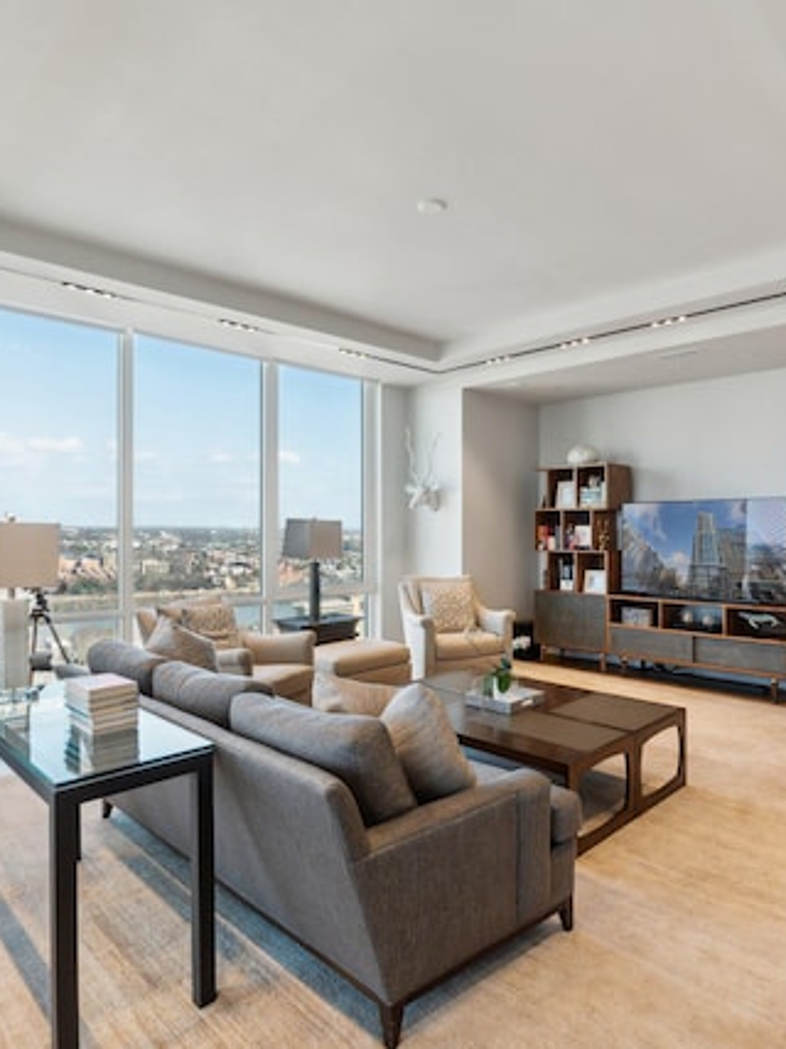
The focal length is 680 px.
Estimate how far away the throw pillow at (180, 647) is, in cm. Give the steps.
Endpoints: (149, 635), (217, 669)
Real span ~ 35.7 cm
Span in the image = sqrt((217 - 149)**2 + (669 - 635)**2) = 76 px
Distance = focal length * real span / span in the image = 680 * 35.7 / 76 = 319.4 cm
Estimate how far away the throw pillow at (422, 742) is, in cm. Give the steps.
Endpoints: (400, 688), (450, 795)
Real span ~ 36.0 cm
Span in the image = sqrt((450 - 400)**2 + (795 - 688)**2) = 118 px
Distance = focal length * real span / span in the image = 680 * 36.0 / 118 = 207.5 cm
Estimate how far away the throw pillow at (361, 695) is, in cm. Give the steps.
Endpoints: (312, 685), (392, 700)
Real span ~ 34.2 cm
Span in the image = sqrt((392 - 312)**2 + (700 - 685)**2) = 81 px
Distance = focal length * real span / span in the image = 680 * 34.2 / 81 = 287.1 cm
